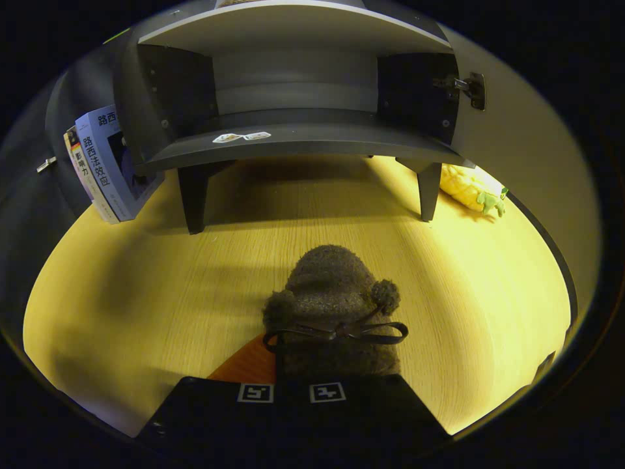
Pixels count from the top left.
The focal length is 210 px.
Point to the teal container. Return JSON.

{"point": null}

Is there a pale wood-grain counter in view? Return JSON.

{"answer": true}

